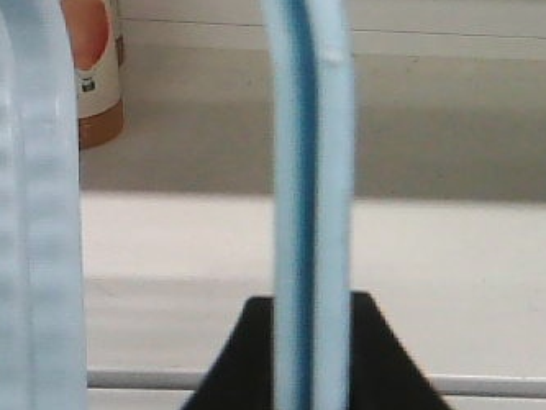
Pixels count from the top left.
(1) how far away is the point at (99, 17) from the camera in this shot
Solution: Around 0.490m.
(2) What depth does the camera see the point at (469, 97) at?
Solution: Around 0.598m.
(3) Find the distance between the point at (333, 322) and the camera.
Solution: Around 0.093m.
